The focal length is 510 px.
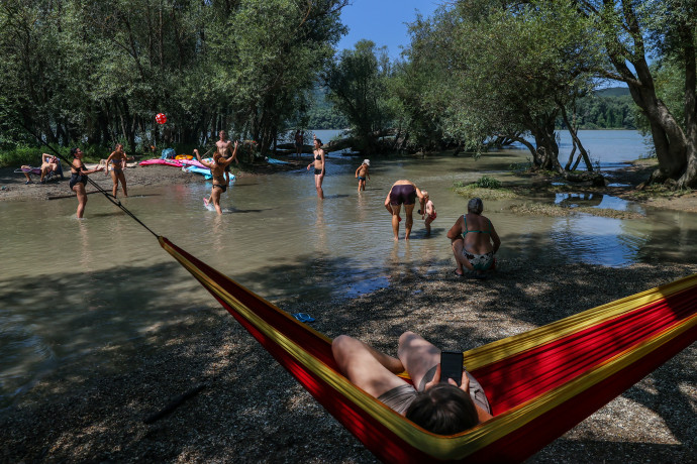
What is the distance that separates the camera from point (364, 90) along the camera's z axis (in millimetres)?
32688

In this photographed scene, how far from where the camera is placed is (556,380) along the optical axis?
272 centimetres

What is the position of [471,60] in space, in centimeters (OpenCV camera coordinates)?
(386, -542, 1595)

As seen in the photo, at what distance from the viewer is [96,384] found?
3.89m

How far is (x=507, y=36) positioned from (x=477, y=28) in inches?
148

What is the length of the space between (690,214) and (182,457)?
42.1 ft

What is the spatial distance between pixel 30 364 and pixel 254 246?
4.83m

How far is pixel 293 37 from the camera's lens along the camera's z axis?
21219 mm

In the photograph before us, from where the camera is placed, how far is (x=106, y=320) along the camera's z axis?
5.48 metres

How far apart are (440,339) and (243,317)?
223 centimetres

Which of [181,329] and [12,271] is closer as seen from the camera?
[181,329]

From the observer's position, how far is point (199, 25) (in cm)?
2309

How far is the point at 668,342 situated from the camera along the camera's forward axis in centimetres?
246

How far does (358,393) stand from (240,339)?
110 inches

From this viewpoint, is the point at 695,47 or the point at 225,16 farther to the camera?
the point at 225,16

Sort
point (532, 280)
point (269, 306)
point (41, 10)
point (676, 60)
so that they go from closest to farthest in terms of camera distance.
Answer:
point (269, 306)
point (532, 280)
point (676, 60)
point (41, 10)

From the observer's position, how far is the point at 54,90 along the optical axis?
68.7 feet

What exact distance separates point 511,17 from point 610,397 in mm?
14122

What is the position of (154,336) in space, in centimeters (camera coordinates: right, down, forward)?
(-190, 102, 495)

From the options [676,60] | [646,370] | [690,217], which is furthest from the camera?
[676,60]

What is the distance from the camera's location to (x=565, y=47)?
500 inches

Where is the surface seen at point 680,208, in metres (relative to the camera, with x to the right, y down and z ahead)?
(8.20, -0.59, 12.53)

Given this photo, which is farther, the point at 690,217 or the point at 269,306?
the point at 690,217
